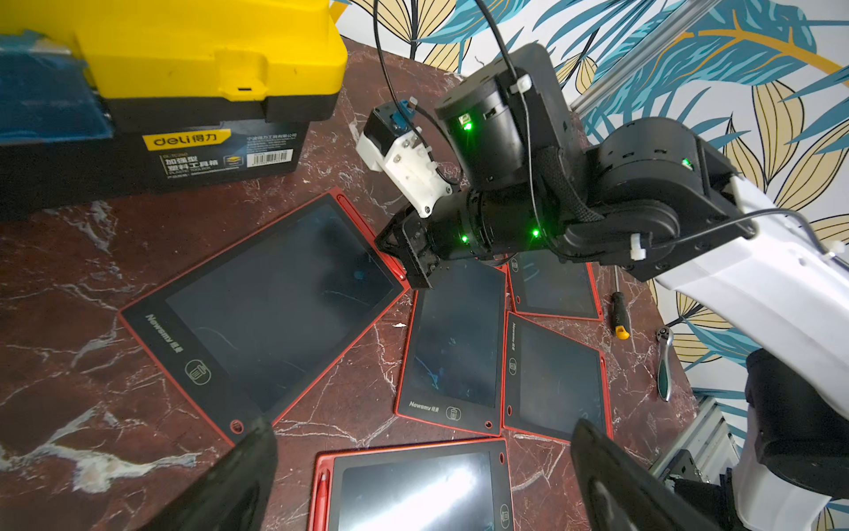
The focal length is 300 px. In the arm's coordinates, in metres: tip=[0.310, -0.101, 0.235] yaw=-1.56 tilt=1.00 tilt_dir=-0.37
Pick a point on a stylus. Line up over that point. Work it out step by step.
Stylus: pixel (323, 487)
Spot straight below the gripper: (300, 417)
Gap right in the image ≈ 0.027 m
Gap up in the image ≈ -0.052 m
Image right, in the arm's axes = (cos(yaw), sin(yaw)) = (cos(-1.56), sin(-1.56)) = (0.011, -1.000)
Image up, in the arm's axes = (-sin(yaw), cos(yaw)) = (1.000, 0.011)
Move = gap right × image right + gap up × image up = 0.027 × (0.011, -1.000) + (-0.052) × (1.000, 0.011) = (-0.052, -0.028) m
Goal = tip + move = (0.310, -0.101) + (-0.052, -0.028) = (0.258, -0.129) m
Length of the move = √((-0.052)² + (-0.028)²) = 0.059 m
Lined up to begin with (within 0.02 m)? 0.059 ≥ 0.02, so no
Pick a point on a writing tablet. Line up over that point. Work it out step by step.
Writing tablet: pixel (252, 323)
Spot straight below the gripper: (300, 417)
Gap right in the image ≈ -0.053 m
Gap up in the image ≈ 0.072 m
Image right, in the arm's axes = (cos(yaw), sin(yaw)) = (cos(-1.56), sin(-1.56)) = (0.011, -1.000)
Image up, in the arm's axes = (-sin(yaw), cos(yaw)) = (1.000, 0.011)
Move = gap right × image right + gap up × image up = -0.053 × (0.011, -1.000) + 0.072 × (1.000, 0.011) = (0.071, 0.054) m
Goal = tip + move = (0.310, -0.101) + (0.071, 0.054) = (0.381, -0.047) m
Length of the move = √(0.071² + 0.054²) = 0.089 m
Lined up to begin with (within 0.02 m)? 0.089 ≥ 0.02, so no
